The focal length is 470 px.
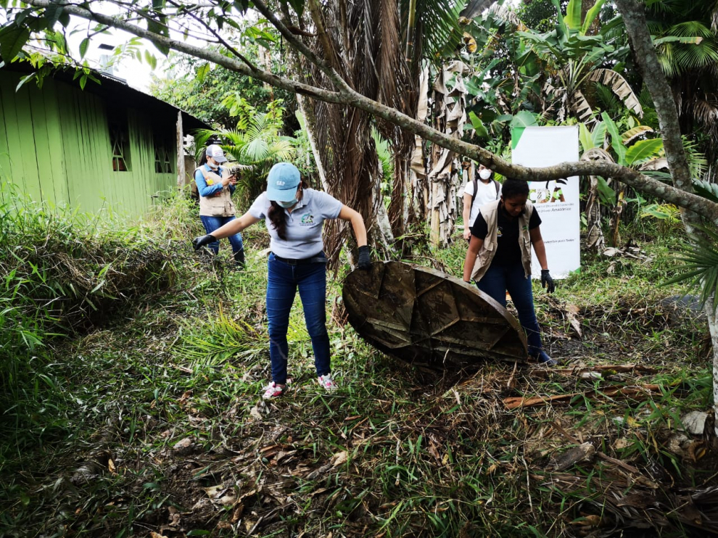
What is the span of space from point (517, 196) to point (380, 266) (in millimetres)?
1087

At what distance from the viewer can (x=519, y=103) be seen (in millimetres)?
9305

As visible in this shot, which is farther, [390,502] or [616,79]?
[616,79]

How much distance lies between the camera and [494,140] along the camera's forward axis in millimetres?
9609

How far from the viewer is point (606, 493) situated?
2.21 meters

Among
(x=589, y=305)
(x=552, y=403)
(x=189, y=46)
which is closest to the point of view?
(x=189, y=46)

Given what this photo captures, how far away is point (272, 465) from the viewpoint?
2916 mm

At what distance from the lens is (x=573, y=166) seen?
1.95 meters

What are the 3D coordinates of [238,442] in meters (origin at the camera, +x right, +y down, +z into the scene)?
(-0.83, 1.20, 3.20)

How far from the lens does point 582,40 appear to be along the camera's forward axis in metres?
7.36

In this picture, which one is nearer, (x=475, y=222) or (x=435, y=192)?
(x=475, y=222)

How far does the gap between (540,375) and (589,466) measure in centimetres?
86

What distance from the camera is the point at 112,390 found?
378 centimetres

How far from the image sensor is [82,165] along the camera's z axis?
25.0ft

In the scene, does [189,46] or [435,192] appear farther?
[435,192]

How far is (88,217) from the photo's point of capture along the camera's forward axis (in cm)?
587

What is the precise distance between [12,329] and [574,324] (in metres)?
4.79

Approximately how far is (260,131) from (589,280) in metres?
8.98

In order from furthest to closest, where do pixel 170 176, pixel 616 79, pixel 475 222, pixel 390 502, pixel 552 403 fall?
pixel 170 176, pixel 616 79, pixel 475 222, pixel 552 403, pixel 390 502

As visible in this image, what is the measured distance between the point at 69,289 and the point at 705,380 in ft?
17.3

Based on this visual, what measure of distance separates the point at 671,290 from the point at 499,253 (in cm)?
276

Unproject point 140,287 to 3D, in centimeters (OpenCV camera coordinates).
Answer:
(-255, 22, 542)

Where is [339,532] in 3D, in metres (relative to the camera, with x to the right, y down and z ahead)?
(-0.10, 1.32, 2.32)
